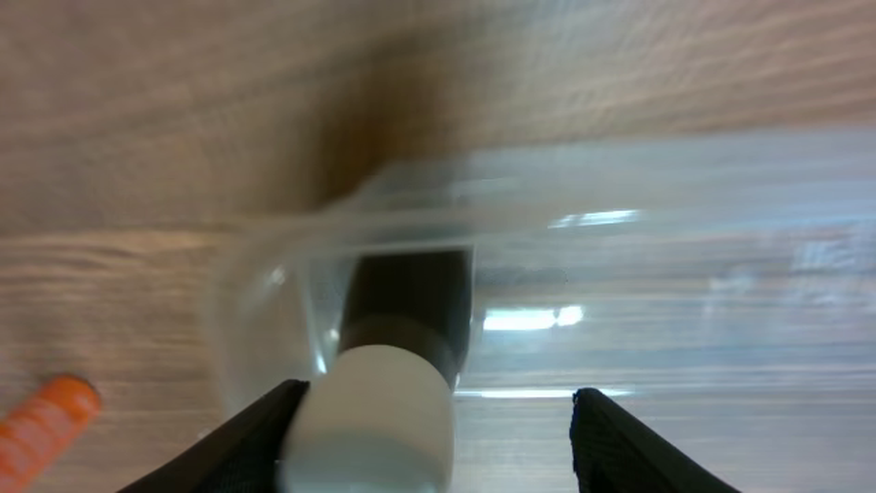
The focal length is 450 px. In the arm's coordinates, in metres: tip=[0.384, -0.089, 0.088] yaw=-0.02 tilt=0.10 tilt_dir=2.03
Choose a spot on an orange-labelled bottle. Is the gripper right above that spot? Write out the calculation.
Orange-labelled bottle: pixel (47, 422)
Where the gripper would land: (435, 405)
Offset right in the image: about -0.175 m
Offset up in the image: about -0.078 m
Image right, in the arm's axes = (cos(yaw), sin(yaw)) = (cos(-0.02), sin(-0.02)) = (1.000, -0.020)
Image up, in the arm's axes = (-sin(yaw), cos(yaw)) = (0.020, 1.000)
Move = offset right * image right + offset up * image up = -0.175 * (1.000, -0.020) + (-0.078) * (0.020, 1.000) = (-0.177, -0.074) m
Goal = tip + move = (0.384, -0.089) + (-0.177, -0.074) = (0.207, -0.163) m
Distance to move = sqrt((-0.177)^2 + (-0.074)^2) = 0.192 m
Lined up (within 0.02 m)? 0.192 >= 0.02, so no
